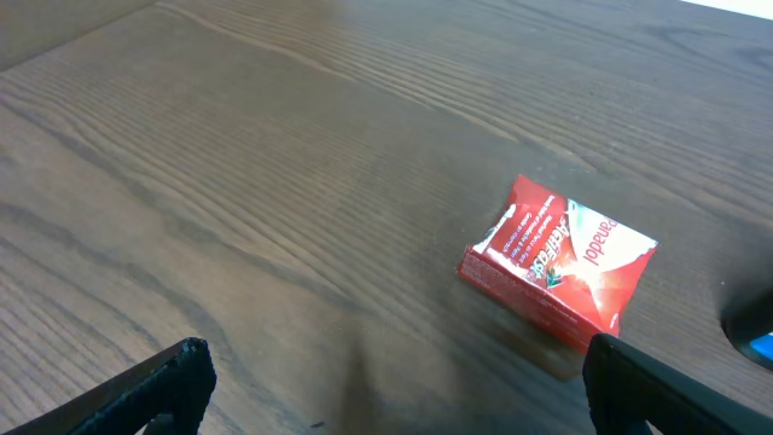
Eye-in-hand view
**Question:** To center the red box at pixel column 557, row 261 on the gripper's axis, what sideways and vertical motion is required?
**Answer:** right 9 centimetres; down 4 centimetres

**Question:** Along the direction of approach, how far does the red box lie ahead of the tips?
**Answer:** ~10 centimetres

